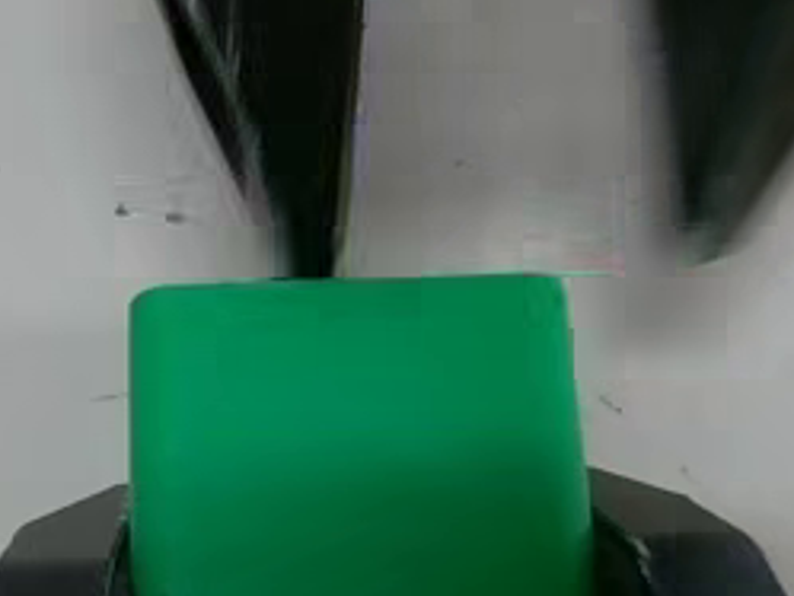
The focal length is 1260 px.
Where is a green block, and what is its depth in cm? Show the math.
Location: (361, 508)
Endpoints: (133, 517), (588, 498)
Span in the image = √((588 - 133)² + (517 - 498)²) = 455 px
Actual span ≈ 2.9 cm
Depth = focal length · actual span / span in the image = 1260 · 2.9 / 455 = 8.0 cm
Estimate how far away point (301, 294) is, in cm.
8.4
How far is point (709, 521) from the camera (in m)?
0.078
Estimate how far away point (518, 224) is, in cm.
11.3
